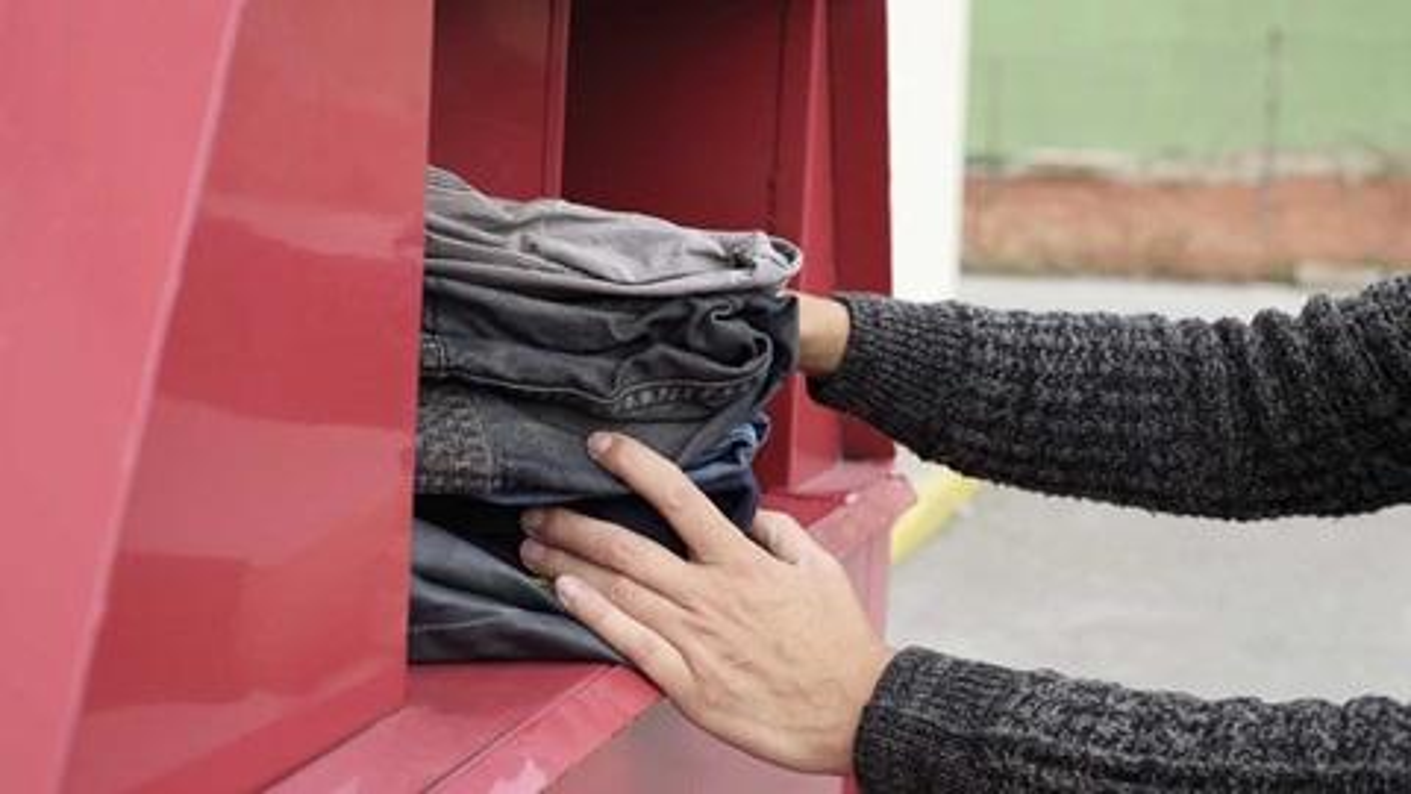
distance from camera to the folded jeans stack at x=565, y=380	126.3 cm
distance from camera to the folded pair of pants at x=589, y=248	129.4 cm
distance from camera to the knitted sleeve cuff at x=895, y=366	153.1 cm
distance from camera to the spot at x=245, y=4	100.0 cm
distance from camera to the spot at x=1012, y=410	153.6 cm
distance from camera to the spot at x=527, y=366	125.1 cm
